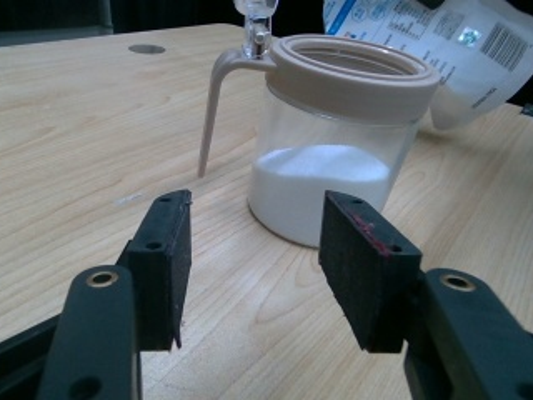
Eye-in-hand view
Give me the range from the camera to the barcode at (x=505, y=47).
11.0 inches

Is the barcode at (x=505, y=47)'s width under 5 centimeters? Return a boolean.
True

